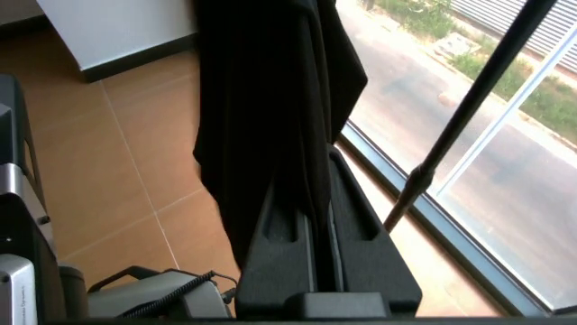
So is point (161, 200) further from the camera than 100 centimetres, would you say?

yes

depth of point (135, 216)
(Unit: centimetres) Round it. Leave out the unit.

121

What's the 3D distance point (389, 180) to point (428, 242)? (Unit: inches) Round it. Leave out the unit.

12

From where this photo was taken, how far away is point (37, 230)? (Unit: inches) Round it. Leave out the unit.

14

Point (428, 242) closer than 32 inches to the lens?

no

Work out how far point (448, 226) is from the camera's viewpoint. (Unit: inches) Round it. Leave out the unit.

48

